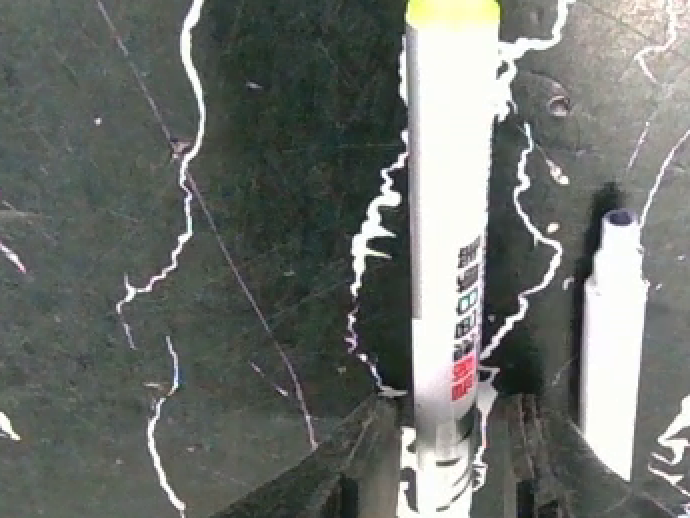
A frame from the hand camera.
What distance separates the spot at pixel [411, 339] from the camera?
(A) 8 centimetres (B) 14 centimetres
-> B
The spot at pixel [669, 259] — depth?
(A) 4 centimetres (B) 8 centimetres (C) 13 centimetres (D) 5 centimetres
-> C
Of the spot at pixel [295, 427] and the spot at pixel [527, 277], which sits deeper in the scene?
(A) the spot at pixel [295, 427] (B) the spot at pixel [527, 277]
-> A
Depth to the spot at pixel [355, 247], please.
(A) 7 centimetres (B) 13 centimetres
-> B
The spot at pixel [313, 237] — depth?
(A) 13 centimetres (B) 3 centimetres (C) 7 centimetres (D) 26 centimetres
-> A
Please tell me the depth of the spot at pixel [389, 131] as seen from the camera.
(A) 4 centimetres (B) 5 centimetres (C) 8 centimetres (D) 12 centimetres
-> D
